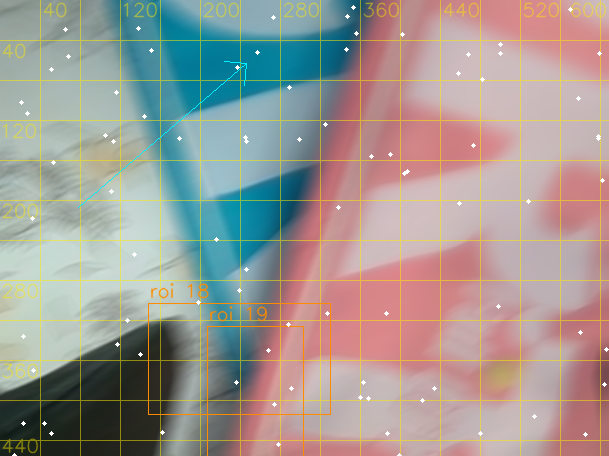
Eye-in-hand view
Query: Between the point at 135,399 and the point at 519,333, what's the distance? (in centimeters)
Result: 16.9
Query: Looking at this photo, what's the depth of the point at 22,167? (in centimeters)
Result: 25.7
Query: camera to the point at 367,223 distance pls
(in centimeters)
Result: 24.1
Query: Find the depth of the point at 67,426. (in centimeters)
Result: 10.5
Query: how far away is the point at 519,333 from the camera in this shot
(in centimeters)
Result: 26.4
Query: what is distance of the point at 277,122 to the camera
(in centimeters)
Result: 24.8
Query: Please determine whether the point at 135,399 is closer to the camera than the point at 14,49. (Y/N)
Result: Y.
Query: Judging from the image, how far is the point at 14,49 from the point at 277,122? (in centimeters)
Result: 8.1
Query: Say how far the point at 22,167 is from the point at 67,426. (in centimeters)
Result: 16.8
